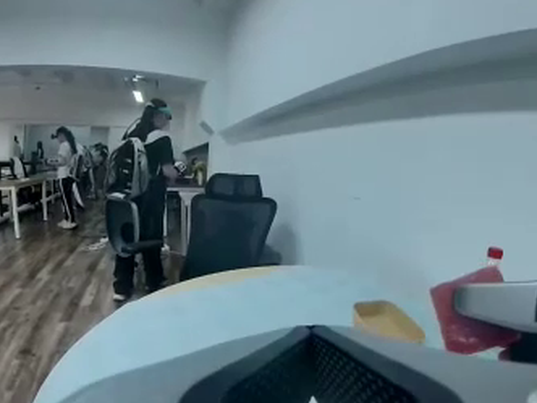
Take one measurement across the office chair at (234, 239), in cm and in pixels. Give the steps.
Actual span ~ 45.9 cm
Edges: (190, 237), (266, 241)
Apparent span = sqrt((266 - 190)**2 + (241 - 237)**2) = 76 px
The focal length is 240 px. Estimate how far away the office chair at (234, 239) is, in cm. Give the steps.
Distance = focal length * actual span / apparent span = 240 * 45.9 / 76 = 144.9 cm
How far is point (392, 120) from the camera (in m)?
0.928
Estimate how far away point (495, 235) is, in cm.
60.7
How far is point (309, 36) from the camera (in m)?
1.147
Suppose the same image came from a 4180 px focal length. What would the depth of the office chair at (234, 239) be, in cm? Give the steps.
Distance = focal length * actual span / apparent span = 4180 * 45.9 / 76 = 2524.5 cm
